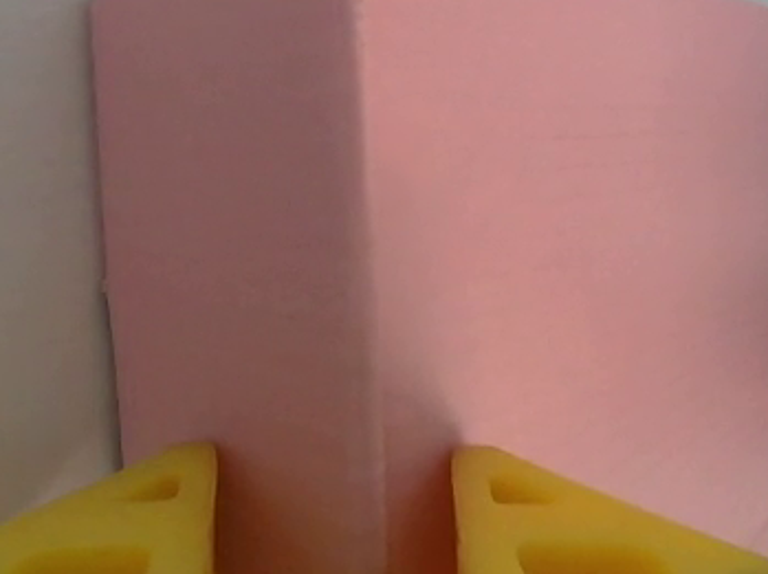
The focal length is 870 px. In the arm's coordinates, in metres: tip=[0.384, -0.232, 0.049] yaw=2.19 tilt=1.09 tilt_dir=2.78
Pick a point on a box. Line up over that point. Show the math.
Box: pixel (529, 225)
Where the gripper would land: (113, 456)
Offset right in the image ≈ 0.021 m
Offset up in the image ≈ 0.030 m
Image right, in the arm's axes = (cos(yaw), sin(yaw)) = (cos(2.19), sin(2.19)) = (-0.580, 0.814)
Image up, in the arm's axes = (-sin(yaw), cos(yaw)) = (-0.814, -0.580)
Move = offset right × image right + offset up × image up = 0.021 × (-0.580, 0.814) + 0.030 × (-0.814, -0.580) = (-0.037, 0.000) m
Goal = tip + move = (0.384, -0.232) + (-0.037, 0.000) = (0.347, -0.232) m
Length of the move = √((-0.037)² + 0.000²) = 0.037 m
Lined up before moving (within 0.02 m)? 0.037 ≥ 0.02, so no
